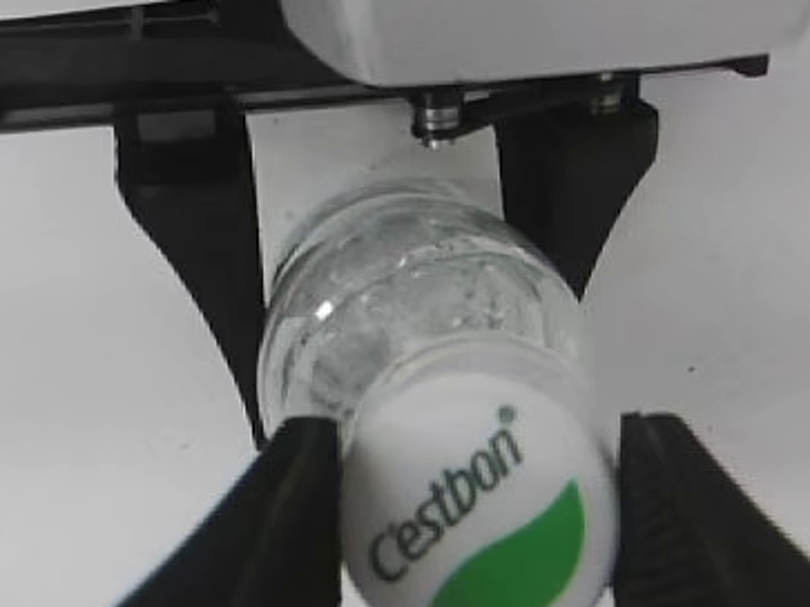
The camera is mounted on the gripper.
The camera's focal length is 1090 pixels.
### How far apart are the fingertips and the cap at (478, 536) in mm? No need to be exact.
6 mm

